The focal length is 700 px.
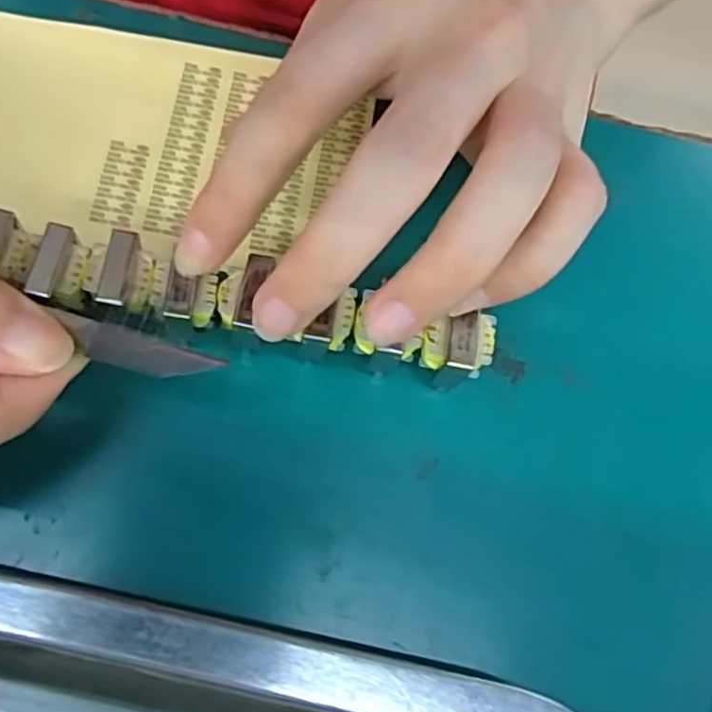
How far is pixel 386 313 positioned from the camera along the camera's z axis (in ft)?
0.486

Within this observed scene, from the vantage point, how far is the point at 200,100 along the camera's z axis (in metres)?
0.213

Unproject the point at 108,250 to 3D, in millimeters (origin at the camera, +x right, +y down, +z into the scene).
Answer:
(-62, -26, 170)

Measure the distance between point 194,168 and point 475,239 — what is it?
0.334ft

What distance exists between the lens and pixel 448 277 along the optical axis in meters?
0.142

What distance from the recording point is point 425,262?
14.3 centimetres

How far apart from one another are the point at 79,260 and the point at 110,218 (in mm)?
28

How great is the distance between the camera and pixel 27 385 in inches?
5.57

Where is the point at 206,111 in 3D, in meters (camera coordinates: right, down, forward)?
(-0.046, -0.075, 0.211)

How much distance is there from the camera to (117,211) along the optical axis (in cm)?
19.6

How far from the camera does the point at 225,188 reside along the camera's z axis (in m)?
0.160

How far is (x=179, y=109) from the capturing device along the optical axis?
21.0cm

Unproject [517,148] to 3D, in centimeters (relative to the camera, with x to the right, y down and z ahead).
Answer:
(3.1, -4.0, 14.0)

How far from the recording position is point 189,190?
203 millimetres
